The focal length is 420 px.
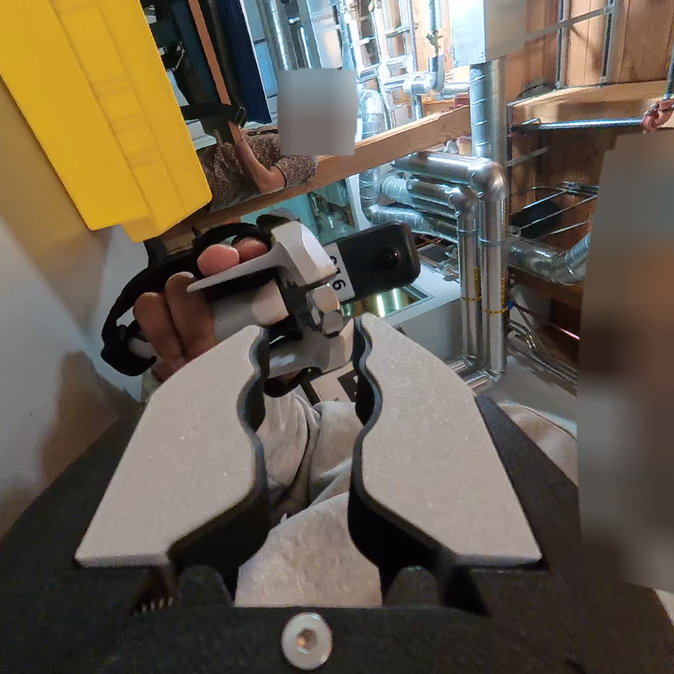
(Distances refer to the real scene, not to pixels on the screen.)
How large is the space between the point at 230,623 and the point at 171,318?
19.3 centimetres

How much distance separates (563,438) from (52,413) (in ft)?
1.282

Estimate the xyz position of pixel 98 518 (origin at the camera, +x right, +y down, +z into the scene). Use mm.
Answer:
(-39, 30, 65)

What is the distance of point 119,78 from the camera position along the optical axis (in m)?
0.288

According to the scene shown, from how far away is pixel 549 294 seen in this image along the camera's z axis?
311.3 centimetres

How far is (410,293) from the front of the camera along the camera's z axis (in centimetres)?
412.0

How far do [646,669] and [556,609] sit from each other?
0.010 metres

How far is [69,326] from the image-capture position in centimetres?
21.8

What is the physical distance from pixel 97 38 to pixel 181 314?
20.9 centimetres

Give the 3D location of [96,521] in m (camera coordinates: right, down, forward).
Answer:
(-0.039, 0.030, 0.065)

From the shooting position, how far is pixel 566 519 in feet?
0.227

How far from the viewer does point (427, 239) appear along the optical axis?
170.89 inches

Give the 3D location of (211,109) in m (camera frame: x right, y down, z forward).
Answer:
(-0.451, -0.799, 1.495)

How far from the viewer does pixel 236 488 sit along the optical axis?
72 millimetres

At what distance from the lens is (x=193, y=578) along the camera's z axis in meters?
0.057

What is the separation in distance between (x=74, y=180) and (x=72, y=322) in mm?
150

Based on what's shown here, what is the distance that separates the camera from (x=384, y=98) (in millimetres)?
3973
